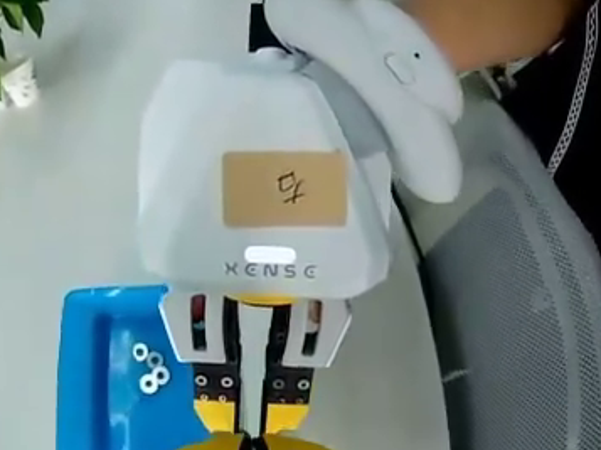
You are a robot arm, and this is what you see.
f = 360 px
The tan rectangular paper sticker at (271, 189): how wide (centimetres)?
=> 1.5 centimetres
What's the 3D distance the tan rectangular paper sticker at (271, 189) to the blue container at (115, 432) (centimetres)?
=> 27.8 centimetres
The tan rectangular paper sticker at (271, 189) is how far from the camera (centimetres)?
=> 6.7 centimetres
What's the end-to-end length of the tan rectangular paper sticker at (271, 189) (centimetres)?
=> 2.4 centimetres
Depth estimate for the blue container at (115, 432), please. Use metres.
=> 0.268 metres
